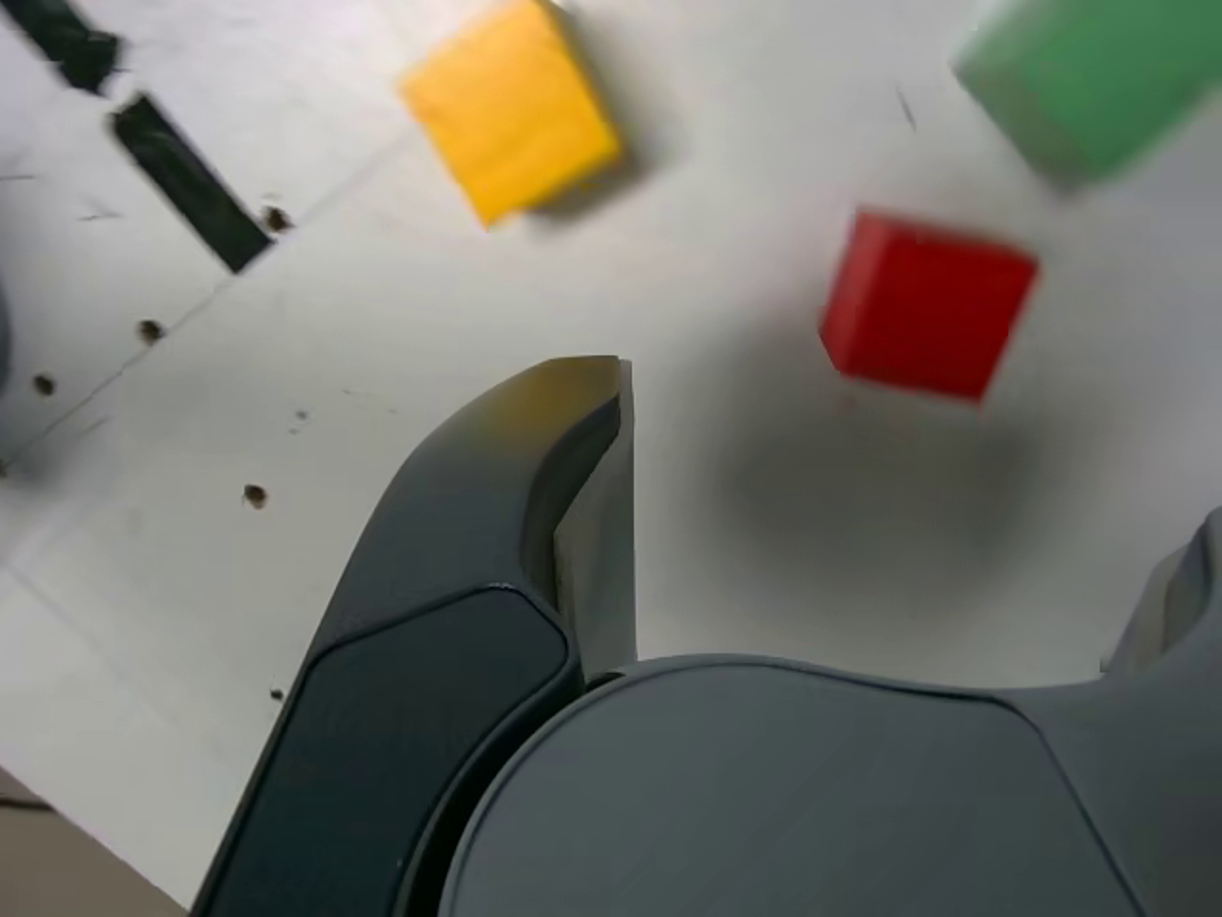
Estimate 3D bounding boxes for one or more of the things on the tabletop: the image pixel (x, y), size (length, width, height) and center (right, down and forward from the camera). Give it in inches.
red cube: [913, 304], [1.6, 1.6, 1.4], [3.3, -1.8, 8.2] in

